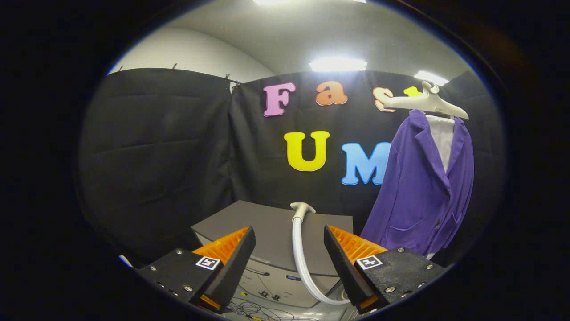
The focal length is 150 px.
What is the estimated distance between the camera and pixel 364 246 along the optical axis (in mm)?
85

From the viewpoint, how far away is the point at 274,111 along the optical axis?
0.983m

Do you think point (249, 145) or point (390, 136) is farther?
point (249, 145)

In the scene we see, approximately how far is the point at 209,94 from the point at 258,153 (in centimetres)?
65.1

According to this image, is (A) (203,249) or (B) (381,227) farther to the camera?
(B) (381,227)

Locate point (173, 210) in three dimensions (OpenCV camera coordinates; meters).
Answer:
(-0.708, 0.310, 0.643)

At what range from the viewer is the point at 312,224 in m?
0.458

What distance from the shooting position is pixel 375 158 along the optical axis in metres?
0.826

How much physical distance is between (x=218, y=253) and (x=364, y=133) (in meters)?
0.989

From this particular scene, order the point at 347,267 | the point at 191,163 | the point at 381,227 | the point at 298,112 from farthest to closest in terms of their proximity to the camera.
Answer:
1. the point at 298,112
2. the point at 191,163
3. the point at 381,227
4. the point at 347,267

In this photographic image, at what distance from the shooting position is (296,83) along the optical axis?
0.926 m

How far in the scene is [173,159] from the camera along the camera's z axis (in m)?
0.659

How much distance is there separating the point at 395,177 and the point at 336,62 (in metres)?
2.415

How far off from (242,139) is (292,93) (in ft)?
1.749

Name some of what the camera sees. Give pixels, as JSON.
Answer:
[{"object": "white inner garment", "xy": [443, 138]}, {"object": "jacket", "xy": [421, 196]}, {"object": "steamer hose", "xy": [299, 258]}, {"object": "white hanger", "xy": [427, 103]}]

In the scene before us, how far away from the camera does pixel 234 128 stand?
1.024 meters

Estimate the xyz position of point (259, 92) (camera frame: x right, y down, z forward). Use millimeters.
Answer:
(-226, -657, 992)

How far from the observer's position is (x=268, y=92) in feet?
3.189
